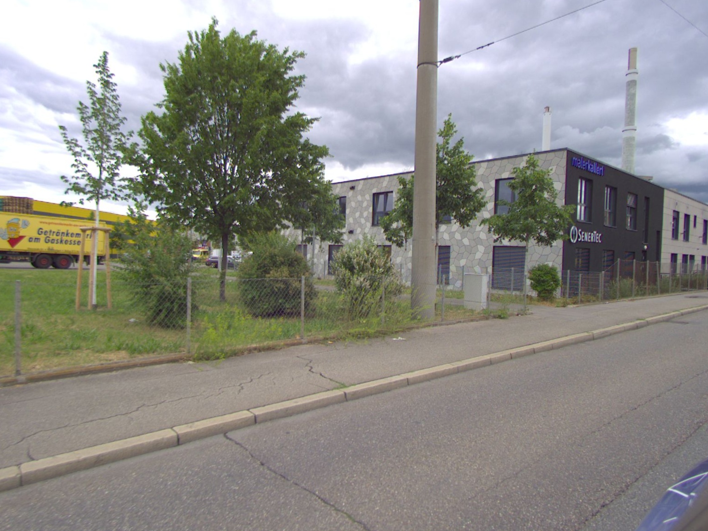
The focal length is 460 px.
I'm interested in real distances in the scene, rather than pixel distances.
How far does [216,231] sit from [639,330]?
1166 centimetres

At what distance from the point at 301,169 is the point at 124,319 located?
7.48 m

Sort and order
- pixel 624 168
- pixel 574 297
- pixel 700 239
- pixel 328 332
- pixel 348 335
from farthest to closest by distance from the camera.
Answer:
pixel 700 239, pixel 624 168, pixel 574 297, pixel 328 332, pixel 348 335

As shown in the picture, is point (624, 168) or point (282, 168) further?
point (624, 168)

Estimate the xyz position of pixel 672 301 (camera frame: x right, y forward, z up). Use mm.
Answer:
(12934, 19903, -1393)

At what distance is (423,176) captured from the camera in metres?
11.3

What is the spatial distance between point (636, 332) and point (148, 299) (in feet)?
35.7

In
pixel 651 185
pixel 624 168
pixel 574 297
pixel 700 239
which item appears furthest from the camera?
pixel 700 239

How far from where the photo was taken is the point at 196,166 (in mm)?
12538

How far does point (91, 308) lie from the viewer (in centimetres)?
937

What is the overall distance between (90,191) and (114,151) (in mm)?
1254

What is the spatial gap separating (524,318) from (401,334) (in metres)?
4.67

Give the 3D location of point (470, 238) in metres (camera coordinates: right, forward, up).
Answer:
(7.14, 29.04, 1.58)

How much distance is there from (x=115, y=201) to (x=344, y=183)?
2829 cm

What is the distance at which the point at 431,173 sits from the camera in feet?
37.1

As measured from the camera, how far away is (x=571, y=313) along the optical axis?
13505 millimetres

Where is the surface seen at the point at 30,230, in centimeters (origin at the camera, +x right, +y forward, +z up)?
(-2346, 3133, 242)

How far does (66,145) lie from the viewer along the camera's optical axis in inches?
351

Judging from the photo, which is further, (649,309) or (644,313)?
(649,309)

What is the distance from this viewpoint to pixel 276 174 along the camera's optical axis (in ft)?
49.0

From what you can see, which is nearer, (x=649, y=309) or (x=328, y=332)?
(x=328, y=332)

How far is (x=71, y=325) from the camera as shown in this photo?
319 inches

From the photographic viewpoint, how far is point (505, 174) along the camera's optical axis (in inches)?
1078
